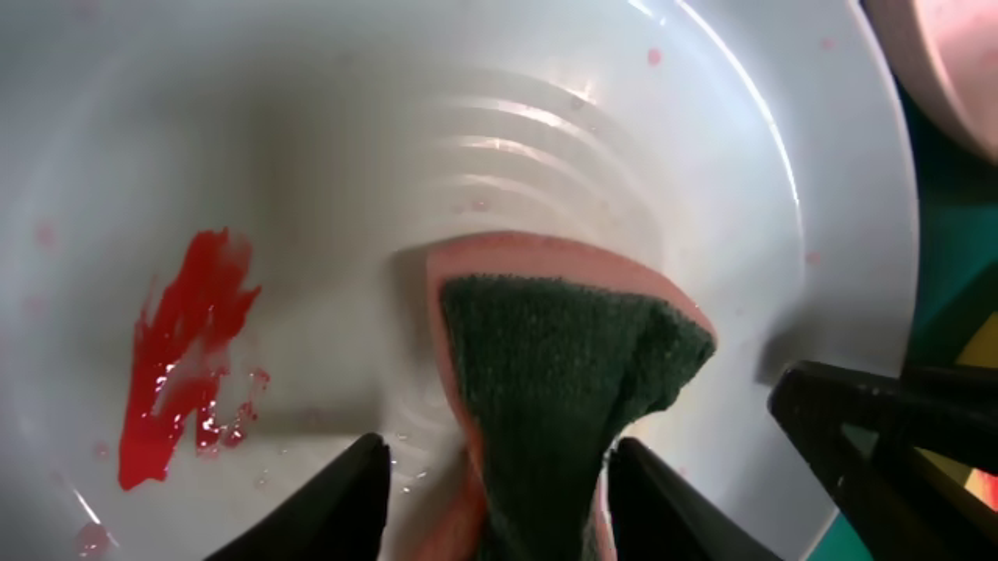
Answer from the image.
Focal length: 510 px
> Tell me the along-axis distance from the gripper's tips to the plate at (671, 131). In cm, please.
3.5 centimeters
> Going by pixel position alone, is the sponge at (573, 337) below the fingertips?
no
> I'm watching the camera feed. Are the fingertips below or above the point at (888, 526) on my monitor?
above
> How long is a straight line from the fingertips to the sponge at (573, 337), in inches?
1.2 inches
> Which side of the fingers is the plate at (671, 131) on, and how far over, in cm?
3.6 centimeters to the right
